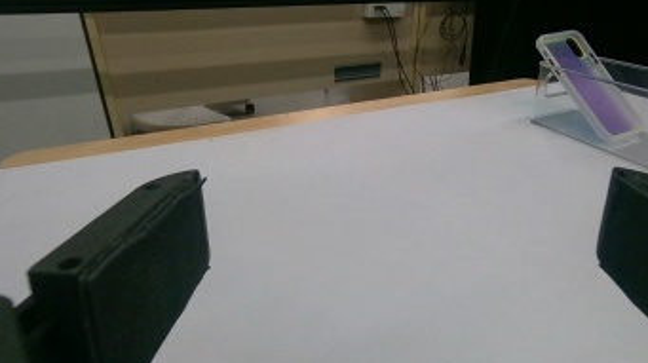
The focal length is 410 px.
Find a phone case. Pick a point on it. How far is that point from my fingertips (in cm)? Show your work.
Where the fingertips would meet: at (395, 183), depth ≈ 11.2 cm
Phone case: at (582, 75), depth ≈ 45.6 cm
Forward = object depth - fingertip depth = 45.6 - 11.2 = 34.4 cm
Right of the fingertips ≈ 24.2 cm
Down from the fingertips ≈ -10.0 cm
Straight-line distance = sqrt(forward^2 + right^2 + down^2) = sqrt(34.4^2 + 24.2^2 + (-10.0)^2) = 43.2 cm
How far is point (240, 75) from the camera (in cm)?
145.9
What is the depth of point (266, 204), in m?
0.32
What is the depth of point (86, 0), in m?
0.90
